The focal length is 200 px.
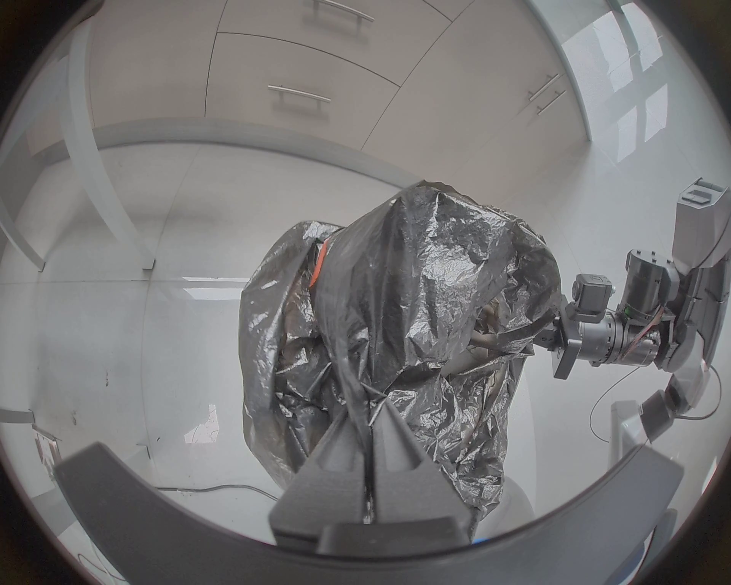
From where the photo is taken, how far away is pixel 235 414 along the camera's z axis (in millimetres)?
255

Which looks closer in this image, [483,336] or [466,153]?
[483,336]

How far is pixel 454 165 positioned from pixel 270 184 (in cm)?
63.4

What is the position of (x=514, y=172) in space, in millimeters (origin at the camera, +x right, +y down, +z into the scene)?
(648, -527, 648)

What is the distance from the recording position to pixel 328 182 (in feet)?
1.860

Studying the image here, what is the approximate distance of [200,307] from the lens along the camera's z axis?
0.289 m

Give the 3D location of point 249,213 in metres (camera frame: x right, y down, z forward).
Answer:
(-0.271, -0.187, 0.399)

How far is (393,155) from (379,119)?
0.141 meters

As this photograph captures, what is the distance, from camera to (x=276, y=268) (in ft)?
0.359

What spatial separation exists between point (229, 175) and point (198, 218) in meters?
0.164

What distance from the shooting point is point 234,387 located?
27.3cm

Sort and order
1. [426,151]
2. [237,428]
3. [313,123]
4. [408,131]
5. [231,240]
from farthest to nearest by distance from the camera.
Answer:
[426,151]
[408,131]
[313,123]
[231,240]
[237,428]

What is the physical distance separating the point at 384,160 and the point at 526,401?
1134 mm

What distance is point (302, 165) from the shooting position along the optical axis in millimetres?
542

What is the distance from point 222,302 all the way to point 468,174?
90.5 cm

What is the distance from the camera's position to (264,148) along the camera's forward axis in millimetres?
494

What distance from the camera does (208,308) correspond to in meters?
0.296

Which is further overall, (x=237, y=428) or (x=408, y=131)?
(x=408, y=131)

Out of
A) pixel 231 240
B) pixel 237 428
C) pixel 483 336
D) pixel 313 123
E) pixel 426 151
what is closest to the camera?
pixel 483 336

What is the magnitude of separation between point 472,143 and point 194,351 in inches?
36.85

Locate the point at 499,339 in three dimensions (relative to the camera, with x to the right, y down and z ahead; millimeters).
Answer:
(113, 39, 146)

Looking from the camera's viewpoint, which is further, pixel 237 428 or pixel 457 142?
pixel 457 142

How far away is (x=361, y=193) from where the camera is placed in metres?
0.623
